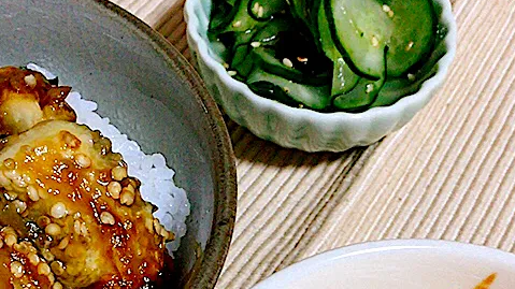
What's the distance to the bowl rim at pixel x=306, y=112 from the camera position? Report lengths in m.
0.476 m.
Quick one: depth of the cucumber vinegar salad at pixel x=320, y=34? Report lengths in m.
0.480 m.
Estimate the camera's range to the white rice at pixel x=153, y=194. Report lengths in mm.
448 mm.
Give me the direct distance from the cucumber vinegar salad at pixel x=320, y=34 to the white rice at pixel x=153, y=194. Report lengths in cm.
8.1 cm.
